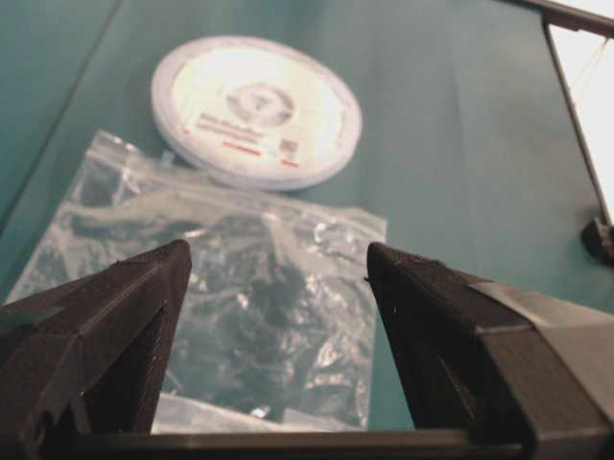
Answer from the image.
From the viewpoint of this photo, the spot at pixel (314, 425) is 349 millimetres away.
From the viewpoint of this photo, the spot at pixel (347, 184) is 471 millimetres away.
Between the spot at pixel (99, 96) and the spot at pixel (588, 195), the nearer to the camera turns out to be the spot at pixel (99, 96).
Seen from the camera, of the spot at pixel (164, 101) and the spot at pixel (442, 128) the further one is the spot at pixel (442, 128).
From the lens, the spot at pixel (467, 161) is about 522 millimetres away.
